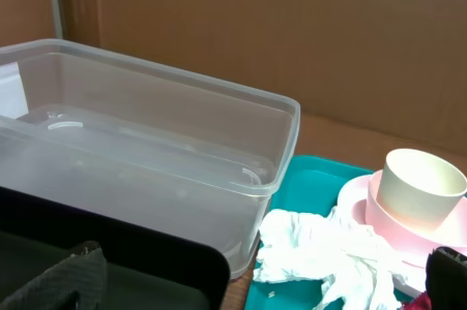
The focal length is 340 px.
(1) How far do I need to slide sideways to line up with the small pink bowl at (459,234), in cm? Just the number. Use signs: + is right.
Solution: 18.0
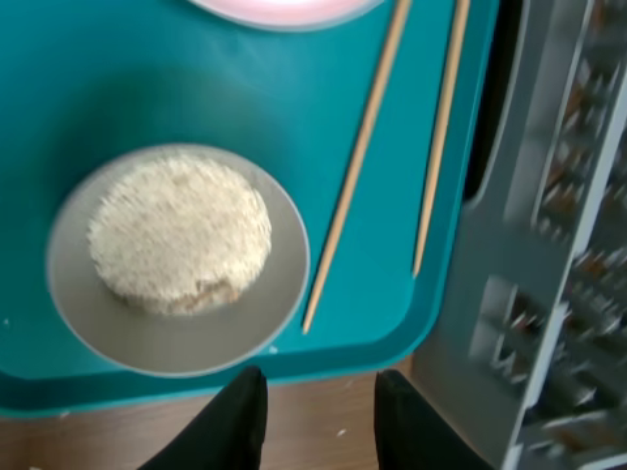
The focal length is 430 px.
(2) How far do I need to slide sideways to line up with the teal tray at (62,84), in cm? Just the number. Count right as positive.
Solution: -12.6
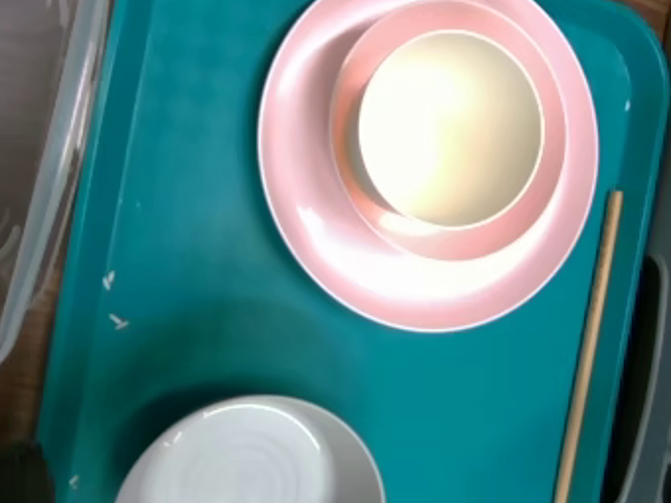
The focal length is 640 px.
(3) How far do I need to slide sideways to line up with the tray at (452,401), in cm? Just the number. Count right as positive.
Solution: 5.1
